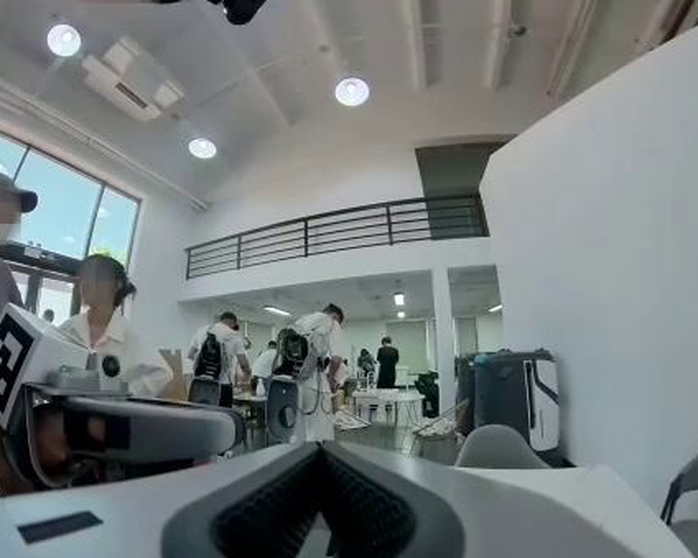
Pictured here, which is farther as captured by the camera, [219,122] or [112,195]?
[219,122]

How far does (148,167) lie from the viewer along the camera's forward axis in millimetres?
3920

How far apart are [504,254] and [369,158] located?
9.458 feet

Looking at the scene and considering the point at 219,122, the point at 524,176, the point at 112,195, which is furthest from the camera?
the point at 219,122

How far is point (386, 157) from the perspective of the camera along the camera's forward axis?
4454mm

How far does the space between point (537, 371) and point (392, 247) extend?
2690 millimetres

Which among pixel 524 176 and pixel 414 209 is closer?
pixel 524 176

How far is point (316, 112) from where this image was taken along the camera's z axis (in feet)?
15.299

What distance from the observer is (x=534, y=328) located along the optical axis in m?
2.292

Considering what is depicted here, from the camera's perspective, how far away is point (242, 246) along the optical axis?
4744 millimetres

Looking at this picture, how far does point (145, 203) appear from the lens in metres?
4.061

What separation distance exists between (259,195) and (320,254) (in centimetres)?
209.8

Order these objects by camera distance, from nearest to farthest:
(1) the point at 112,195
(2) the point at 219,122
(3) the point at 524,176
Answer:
(3) the point at 524,176, (1) the point at 112,195, (2) the point at 219,122

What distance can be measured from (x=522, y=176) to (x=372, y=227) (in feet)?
7.769

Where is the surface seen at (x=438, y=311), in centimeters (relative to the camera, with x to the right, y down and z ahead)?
(131.7, 45.5, 352.7)

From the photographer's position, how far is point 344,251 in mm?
4084

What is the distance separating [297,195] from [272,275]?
167.0cm

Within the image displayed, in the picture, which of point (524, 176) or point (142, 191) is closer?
point (524, 176)

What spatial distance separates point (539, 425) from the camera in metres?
1.505

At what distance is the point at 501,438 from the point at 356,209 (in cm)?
397.1

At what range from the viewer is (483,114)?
4050 millimetres

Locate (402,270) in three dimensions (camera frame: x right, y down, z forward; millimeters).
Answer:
(817, -134, 3798)

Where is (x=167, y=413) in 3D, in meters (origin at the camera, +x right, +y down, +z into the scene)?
(-0.097, 0.069, 0.098)
